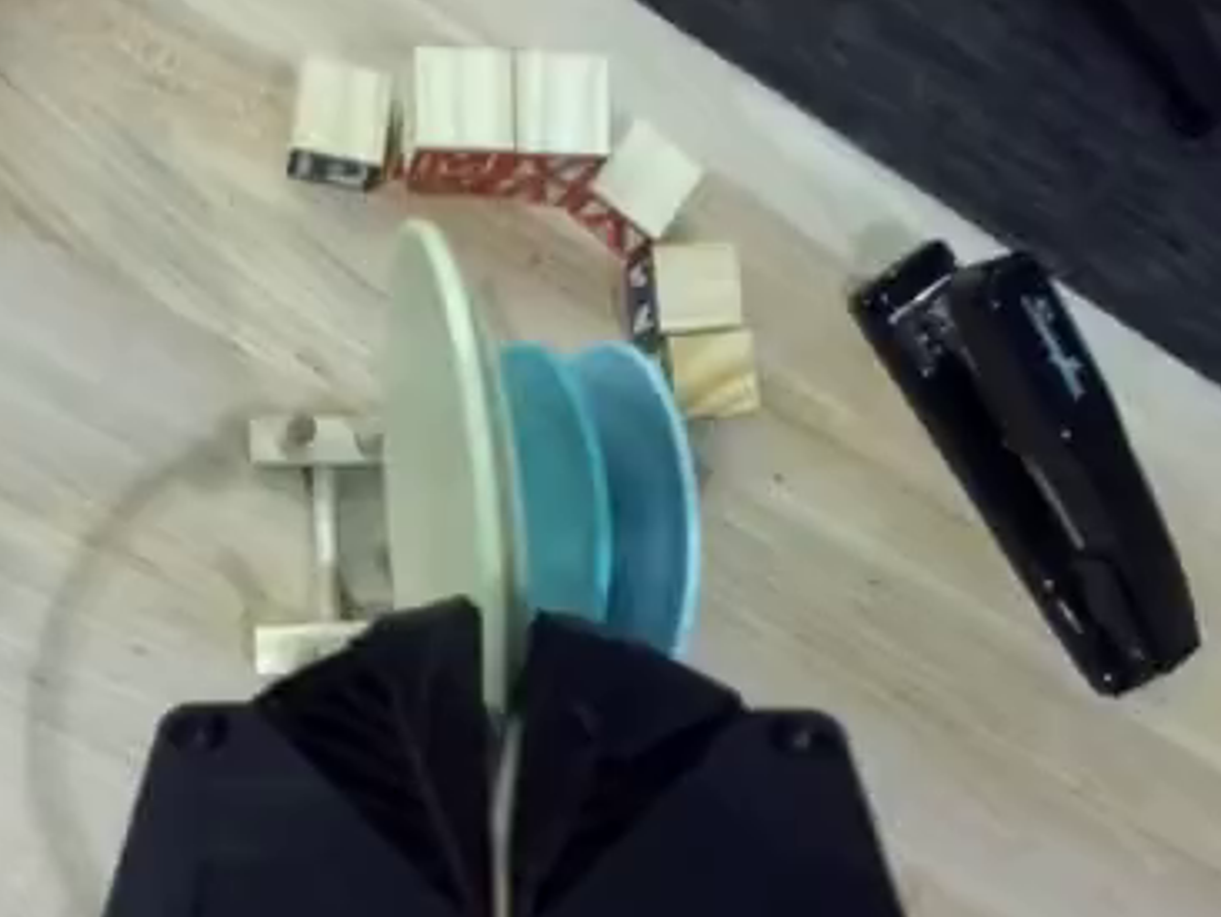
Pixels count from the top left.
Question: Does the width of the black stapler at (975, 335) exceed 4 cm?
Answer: yes

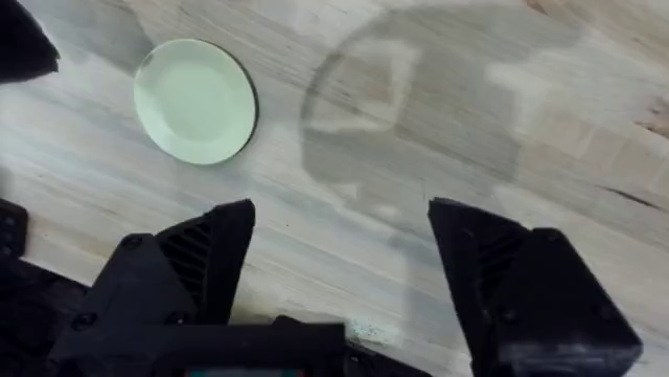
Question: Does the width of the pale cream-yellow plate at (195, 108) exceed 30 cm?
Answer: no

